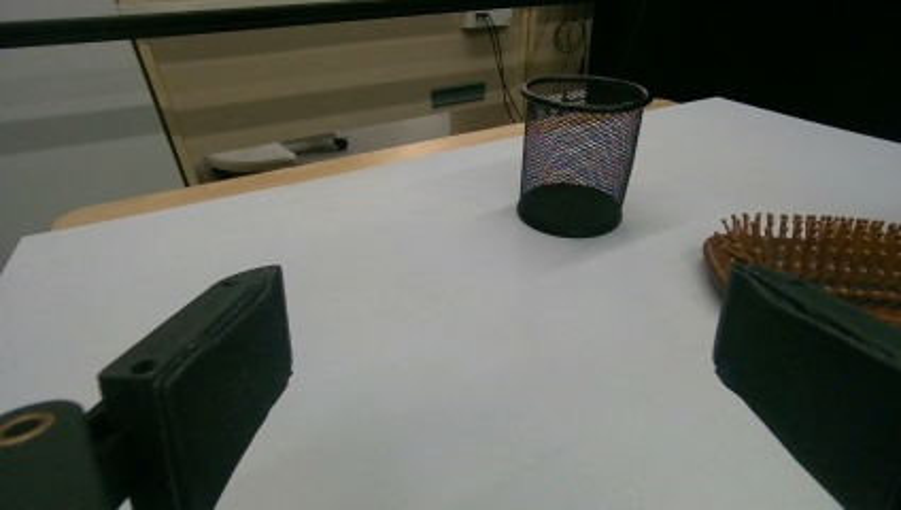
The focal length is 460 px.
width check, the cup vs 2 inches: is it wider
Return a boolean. true
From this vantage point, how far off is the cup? 12.1 inches or so.
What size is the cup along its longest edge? I make the cup about 5.0 inches.
